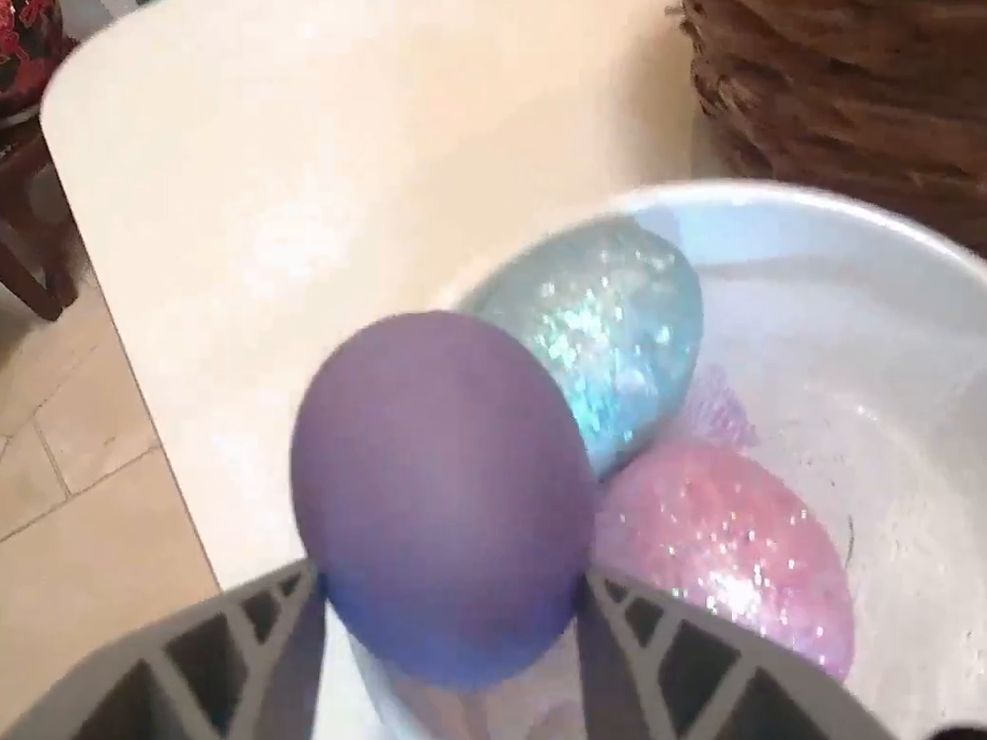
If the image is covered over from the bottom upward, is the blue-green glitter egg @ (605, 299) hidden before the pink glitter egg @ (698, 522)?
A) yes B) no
B

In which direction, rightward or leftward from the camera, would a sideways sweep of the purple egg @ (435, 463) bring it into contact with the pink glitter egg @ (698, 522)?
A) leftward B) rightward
B

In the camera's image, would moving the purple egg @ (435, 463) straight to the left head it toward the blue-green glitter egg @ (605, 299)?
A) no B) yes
A

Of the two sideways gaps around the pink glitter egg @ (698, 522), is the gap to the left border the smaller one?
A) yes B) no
B

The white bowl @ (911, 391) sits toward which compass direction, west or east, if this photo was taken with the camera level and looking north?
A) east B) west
A

